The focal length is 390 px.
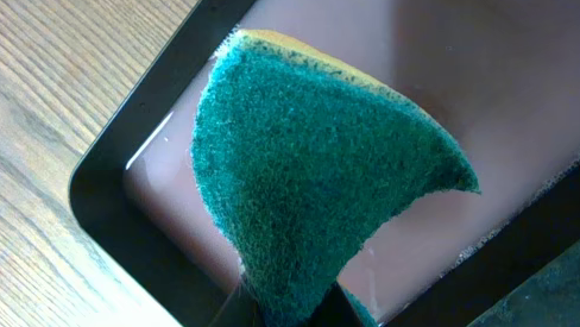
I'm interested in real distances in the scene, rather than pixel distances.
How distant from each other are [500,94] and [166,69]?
0.167 meters

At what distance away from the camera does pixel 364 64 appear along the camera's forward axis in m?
0.199

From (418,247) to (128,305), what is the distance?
0.629ft

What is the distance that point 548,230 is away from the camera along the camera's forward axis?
0.178 m

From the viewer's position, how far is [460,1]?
7.26 inches

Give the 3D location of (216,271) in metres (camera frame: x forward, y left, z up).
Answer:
(0.240, 0.045, -0.066)

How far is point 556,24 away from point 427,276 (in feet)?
0.465

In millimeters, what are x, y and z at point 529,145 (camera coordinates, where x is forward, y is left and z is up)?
(192, -119, 9)

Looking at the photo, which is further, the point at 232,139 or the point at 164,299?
the point at 164,299

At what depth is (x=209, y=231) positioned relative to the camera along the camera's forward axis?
0.773 ft

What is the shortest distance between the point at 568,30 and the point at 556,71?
19 millimetres

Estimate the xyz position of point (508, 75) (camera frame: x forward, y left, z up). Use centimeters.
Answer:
(18.7, -10.7, 4.3)

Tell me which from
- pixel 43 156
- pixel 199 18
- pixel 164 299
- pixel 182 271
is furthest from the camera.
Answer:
pixel 43 156

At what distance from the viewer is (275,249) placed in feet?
0.226

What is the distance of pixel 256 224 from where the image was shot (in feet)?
0.223

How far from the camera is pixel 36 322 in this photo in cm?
28.1

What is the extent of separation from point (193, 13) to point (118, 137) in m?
0.079

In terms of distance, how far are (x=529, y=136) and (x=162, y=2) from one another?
0.683ft

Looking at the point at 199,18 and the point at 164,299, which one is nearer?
the point at 199,18

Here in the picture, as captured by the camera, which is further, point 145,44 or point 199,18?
point 145,44

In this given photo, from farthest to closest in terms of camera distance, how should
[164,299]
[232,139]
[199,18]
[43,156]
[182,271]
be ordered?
1. [43,156]
2. [182,271]
3. [164,299]
4. [199,18]
5. [232,139]

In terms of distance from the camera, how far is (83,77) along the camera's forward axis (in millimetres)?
234

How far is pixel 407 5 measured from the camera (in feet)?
0.622
